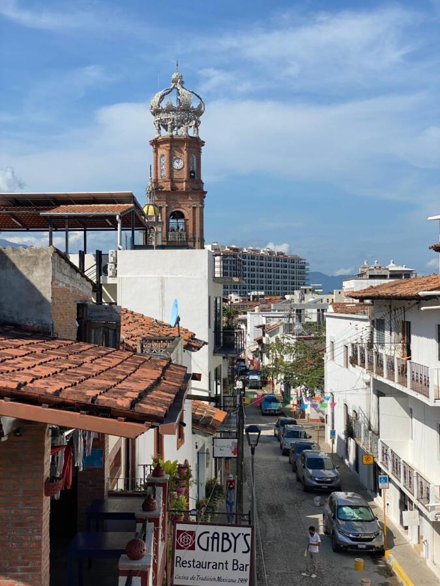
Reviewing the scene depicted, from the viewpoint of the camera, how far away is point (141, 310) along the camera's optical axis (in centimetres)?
2522

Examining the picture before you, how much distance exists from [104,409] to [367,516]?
20.0 m

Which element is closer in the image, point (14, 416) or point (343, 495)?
point (14, 416)

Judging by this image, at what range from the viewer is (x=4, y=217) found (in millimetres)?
19766

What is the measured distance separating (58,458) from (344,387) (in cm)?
3229

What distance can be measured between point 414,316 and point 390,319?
3.15 m

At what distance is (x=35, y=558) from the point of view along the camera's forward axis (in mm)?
5129

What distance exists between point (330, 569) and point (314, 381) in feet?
95.6

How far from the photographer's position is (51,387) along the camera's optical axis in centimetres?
473

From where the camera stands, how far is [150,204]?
38.8m

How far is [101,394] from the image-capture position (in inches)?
191

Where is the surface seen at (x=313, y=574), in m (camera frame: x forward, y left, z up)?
(19.98, -2.86, -8.58)

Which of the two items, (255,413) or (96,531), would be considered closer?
(96,531)

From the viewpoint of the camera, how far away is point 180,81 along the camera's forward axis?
54.1m

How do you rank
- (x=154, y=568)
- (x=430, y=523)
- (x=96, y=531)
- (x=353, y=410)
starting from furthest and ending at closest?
(x=353, y=410), (x=430, y=523), (x=96, y=531), (x=154, y=568)

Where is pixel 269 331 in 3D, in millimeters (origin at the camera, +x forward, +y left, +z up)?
(76375, -5762, -4511)

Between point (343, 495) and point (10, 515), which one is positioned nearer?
point (10, 515)

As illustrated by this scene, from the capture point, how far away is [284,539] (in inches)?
918

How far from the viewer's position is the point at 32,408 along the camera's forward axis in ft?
14.5

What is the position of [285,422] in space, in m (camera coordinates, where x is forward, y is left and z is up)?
(42.62, -4.23, -8.44)

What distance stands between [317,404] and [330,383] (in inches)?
307

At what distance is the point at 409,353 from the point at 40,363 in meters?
21.3

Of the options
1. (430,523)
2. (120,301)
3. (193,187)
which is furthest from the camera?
(193,187)
